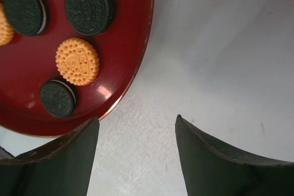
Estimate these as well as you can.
| left or right from the jaws to the tan cookie at (x=77, y=62) | left |
| fingers to the tan cookie at (x=77, y=62) forward along the tool axis | 62 millimetres |
